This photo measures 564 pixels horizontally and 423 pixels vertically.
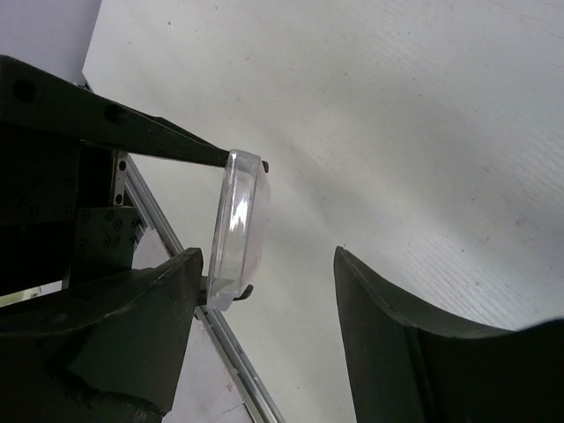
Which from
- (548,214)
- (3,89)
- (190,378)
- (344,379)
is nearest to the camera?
(3,89)

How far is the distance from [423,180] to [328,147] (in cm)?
9.1

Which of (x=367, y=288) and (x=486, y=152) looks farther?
(x=486, y=152)

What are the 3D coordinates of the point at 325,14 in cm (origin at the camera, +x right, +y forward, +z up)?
(4.0, 31.4, 18.5)

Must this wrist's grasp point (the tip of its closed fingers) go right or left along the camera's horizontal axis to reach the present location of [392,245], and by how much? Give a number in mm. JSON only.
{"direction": "right", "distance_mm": 94}

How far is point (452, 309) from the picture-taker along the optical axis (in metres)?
0.246

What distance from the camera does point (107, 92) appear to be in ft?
2.020

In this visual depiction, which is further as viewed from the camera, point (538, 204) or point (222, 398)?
point (222, 398)

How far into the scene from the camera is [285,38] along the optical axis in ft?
1.131

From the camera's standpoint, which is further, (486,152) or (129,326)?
(486,152)

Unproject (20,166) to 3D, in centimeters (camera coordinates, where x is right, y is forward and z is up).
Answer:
(-10.3, 13.5, 2.0)

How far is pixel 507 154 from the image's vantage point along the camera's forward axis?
22.4cm

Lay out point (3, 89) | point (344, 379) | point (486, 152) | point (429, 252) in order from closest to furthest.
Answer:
1. point (3, 89)
2. point (486, 152)
3. point (429, 252)
4. point (344, 379)

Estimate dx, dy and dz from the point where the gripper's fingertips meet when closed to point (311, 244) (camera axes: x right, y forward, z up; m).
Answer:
(0.034, 0.177, -0.010)

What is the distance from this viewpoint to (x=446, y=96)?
9.75 inches

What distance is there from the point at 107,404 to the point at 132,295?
26 mm

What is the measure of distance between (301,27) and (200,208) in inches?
9.34

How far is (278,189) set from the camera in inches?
13.89

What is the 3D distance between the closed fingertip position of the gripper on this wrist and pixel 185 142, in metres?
0.066

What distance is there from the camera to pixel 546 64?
21.0cm

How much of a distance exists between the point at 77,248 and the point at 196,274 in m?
0.069

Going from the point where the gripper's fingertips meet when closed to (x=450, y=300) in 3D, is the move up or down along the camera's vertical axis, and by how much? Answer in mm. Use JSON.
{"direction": "down", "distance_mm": 44}

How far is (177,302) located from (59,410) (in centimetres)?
5.7

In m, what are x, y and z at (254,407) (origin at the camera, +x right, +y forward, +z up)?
(-0.031, 0.376, -0.210)

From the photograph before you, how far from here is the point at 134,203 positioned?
552 mm

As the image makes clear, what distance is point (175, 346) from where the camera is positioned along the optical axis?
0.116 m

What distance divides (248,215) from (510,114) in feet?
0.636
